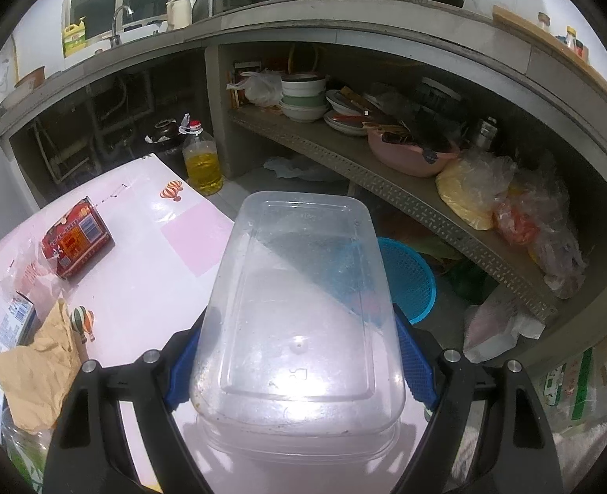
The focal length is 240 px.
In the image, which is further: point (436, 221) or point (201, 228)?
point (436, 221)

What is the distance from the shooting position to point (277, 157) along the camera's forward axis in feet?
3.919

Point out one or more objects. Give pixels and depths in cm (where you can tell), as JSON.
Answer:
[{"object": "blue mesh basket", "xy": [409, 284]}, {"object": "crumpled brown paper bag", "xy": [34, 369]}, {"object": "oil bottle", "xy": [200, 160], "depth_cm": 93.7}, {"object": "pink table", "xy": [143, 271], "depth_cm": 21.3}, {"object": "shelf", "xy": [399, 191], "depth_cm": 52.7}, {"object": "small carton", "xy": [10, 329]}]

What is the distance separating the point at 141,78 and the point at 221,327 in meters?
1.390

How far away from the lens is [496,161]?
1.332 feet

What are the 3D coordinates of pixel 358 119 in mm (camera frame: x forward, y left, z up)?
(498, -129, 297)

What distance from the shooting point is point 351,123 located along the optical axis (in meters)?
0.645

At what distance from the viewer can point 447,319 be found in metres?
0.682

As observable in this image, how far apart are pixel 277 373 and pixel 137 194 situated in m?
0.348

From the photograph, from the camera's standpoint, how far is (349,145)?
0.642 m

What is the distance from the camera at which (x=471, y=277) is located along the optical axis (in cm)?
69.0

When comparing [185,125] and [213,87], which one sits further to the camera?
[185,125]

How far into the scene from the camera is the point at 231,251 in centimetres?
11.7

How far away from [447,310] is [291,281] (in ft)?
2.648

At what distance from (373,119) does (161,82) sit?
116.8cm

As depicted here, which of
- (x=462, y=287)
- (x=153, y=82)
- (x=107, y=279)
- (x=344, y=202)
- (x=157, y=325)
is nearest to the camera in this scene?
(x=344, y=202)

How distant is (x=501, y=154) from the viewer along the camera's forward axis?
53.8 cm

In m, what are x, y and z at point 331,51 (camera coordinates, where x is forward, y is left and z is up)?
(0.835, -0.128, 0.891)
